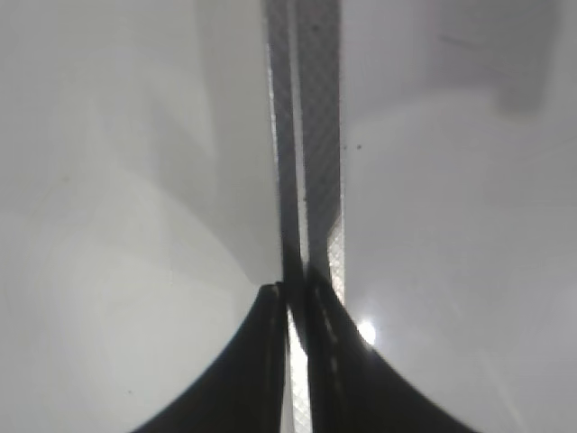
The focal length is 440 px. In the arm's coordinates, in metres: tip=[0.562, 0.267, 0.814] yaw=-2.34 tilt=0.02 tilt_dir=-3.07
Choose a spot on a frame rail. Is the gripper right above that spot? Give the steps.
Frame rail: at (310, 136)
Where the gripper would land: (297, 312)
Offset right in the image ≈ 0.002 m
Offset up in the image ≈ 0.051 m
Image right, in the arm's axes = (cos(yaw), sin(yaw)) = (cos(-2.34), sin(-2.34)) = (-0.696, -0.718)
Image up, in the arm's axes = (-sin(yaw), cos(yaw)) = (0.718, -0.696)
Move = offset right * image right + offset up * image up = 0.002 * (-0.696, -0.718) + 0.051 * (0.718, -0.696) = (0.035, -0.037) m
New position = tip + move = (0.562, 0.267) + (0.035, -0.037) = (0.597, 0.230) m
Length of the move = sqrt(0.035^2 + (-0.037)^2) = 0.051 m
Lined up (within 0.02 m)? 0.051 >= 0.02, so no
